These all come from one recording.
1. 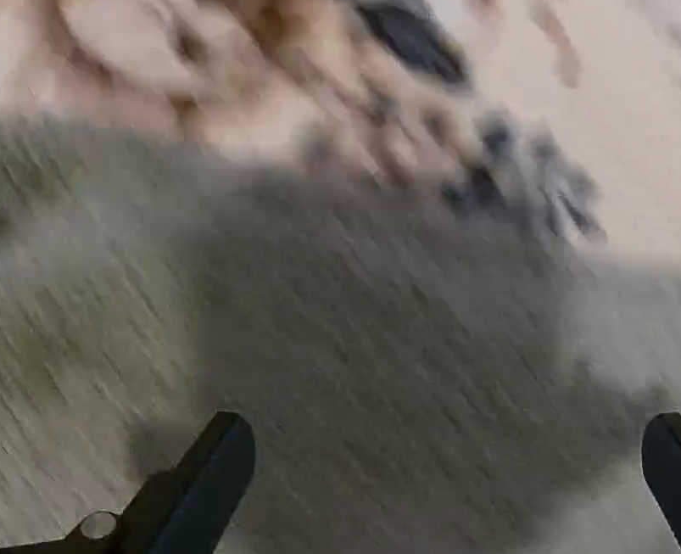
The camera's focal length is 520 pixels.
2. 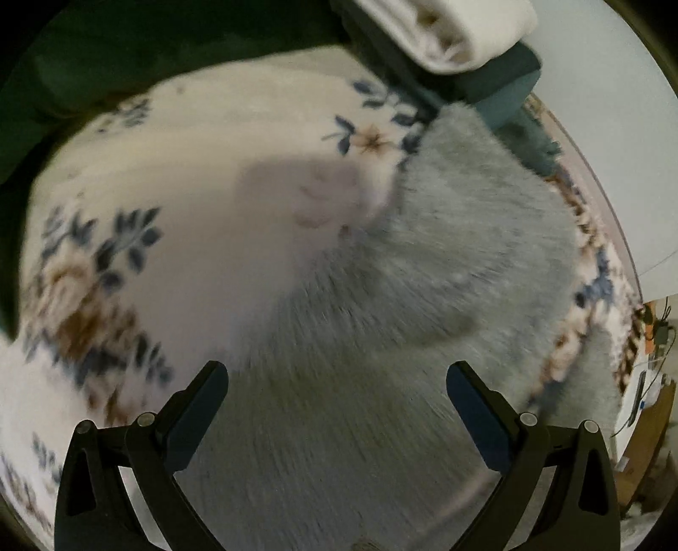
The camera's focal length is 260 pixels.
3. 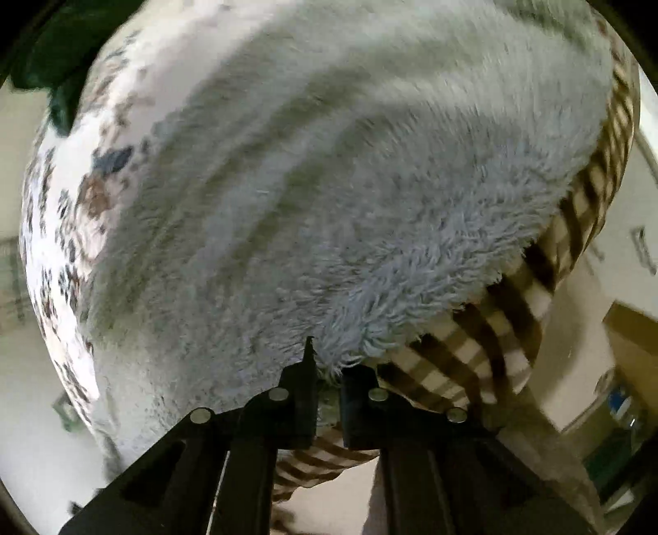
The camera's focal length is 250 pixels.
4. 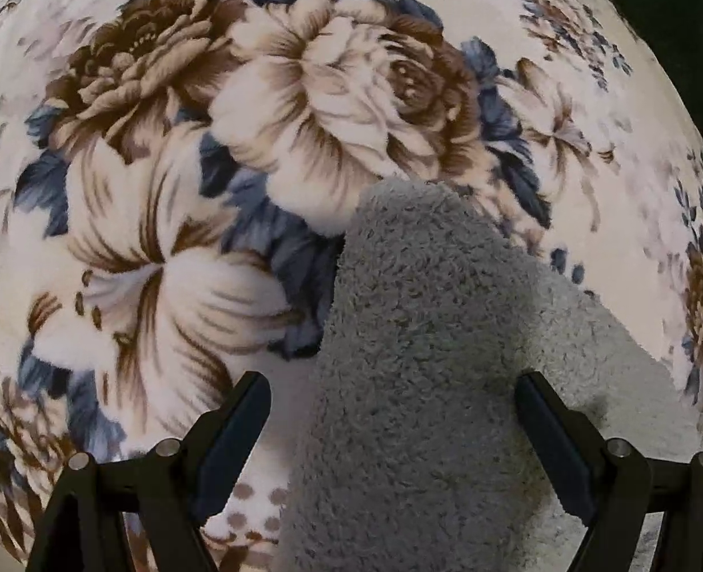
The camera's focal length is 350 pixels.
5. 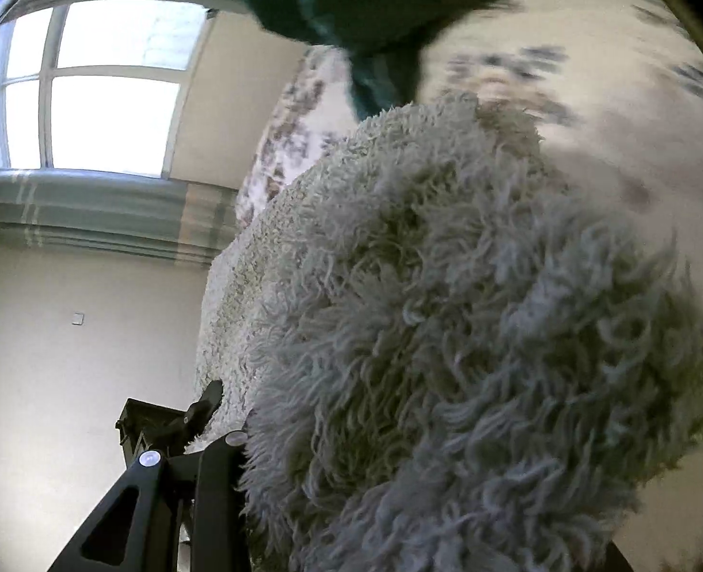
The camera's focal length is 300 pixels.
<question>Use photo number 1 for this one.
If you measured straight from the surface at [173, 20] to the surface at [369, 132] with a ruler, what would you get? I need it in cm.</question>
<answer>9.8 cm.</answer>
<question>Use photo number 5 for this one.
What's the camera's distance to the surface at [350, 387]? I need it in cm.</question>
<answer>6.7 cm.</answer>
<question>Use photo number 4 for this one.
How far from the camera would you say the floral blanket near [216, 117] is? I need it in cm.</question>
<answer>16.8 cm.</answer>
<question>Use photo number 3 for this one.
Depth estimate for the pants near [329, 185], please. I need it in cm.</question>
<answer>11.3 cm.</answer>
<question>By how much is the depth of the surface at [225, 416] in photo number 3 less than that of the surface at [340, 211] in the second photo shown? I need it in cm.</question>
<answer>11.2 cm.</answer>
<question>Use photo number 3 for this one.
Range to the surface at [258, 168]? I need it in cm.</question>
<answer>12.4 cm.</answer>
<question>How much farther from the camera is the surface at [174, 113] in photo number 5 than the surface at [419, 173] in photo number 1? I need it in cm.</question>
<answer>96.0 cm.</answer>
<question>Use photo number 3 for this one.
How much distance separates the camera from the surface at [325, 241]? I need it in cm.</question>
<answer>11.1 cm.</answer>
